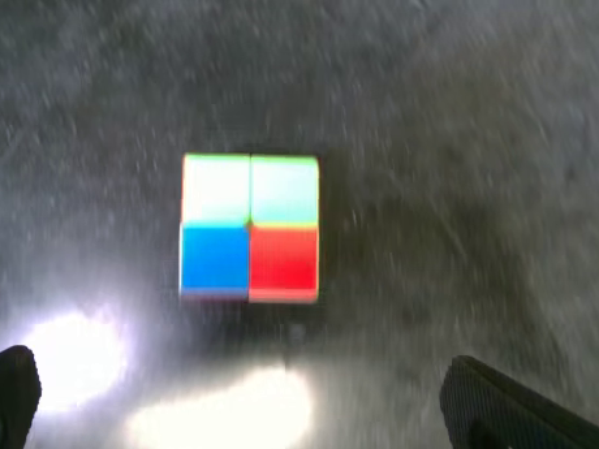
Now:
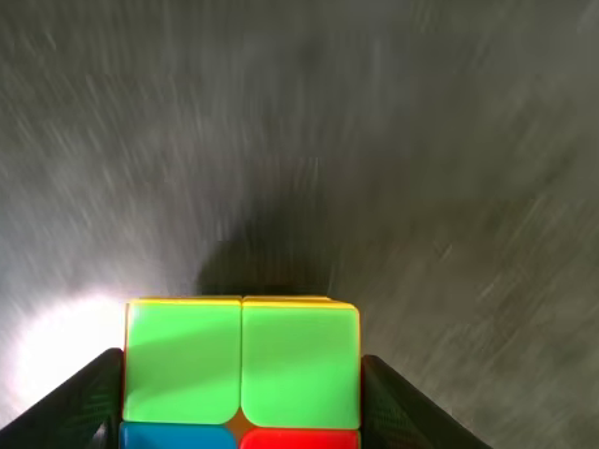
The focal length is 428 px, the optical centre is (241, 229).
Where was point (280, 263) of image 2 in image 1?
[234, 95]
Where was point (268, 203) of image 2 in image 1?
[225, 52]
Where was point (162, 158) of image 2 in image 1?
[144, 20]
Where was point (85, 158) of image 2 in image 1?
[85, 21]
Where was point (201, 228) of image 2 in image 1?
[174, 71]
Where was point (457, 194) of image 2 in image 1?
[366, 42]
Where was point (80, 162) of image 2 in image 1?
[81, 24]
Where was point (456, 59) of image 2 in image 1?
out of view
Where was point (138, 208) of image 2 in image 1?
[126, 58]
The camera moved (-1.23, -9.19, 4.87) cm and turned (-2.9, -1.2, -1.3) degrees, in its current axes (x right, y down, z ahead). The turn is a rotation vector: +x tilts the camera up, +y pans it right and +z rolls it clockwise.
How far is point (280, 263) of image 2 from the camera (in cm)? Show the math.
In image 1: (234, 95)
Lens distortion: small
With the camera's turn undone = (234, 95) rotated by (2.9, 1.2, 1.3) degrees = (246, 71)
Shift in y = 71 - 263 = -192 px
Pixels from centre = 71 - 229 = -158 px
Depth = (focal length · move down - pixels from centre · move ahead) / shift = (428 · (-9.19) - (-158) · 4.87) / (-192) = (-3933.32 - (-769.46)) / (-192) = -3163.86 / (-192) = 16.5 cm
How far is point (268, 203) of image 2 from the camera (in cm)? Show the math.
In image 1: (225, 52)
Lens distortion: small
With the camera's turn undone = (225, 52) rotated by (2.9, 1.2, 1.3) degrees = (238, 26)
Shift in y = 26 - 203 = -177 px
Pixels from centre = 26 - 229 = -203 px
Depth = (focal length · move down - pixels from centre · move ahead) / shift = (428 · (-9.19) - (-203) · 4.87) / (-177) = (-3933.32 - (-988.61)) / (-177) = -2944.71 / (-177) = 16.6 cm
